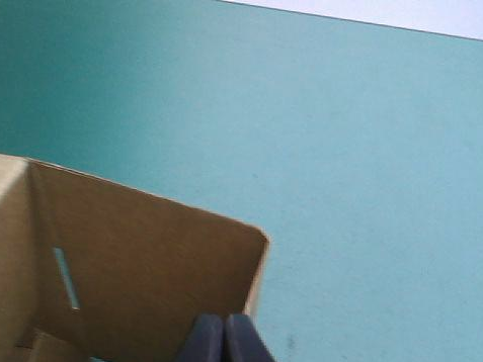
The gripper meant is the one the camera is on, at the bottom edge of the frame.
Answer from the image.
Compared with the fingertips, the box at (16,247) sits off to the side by 90 millimeters to the left.
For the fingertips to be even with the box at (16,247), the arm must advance 100 millimeters.
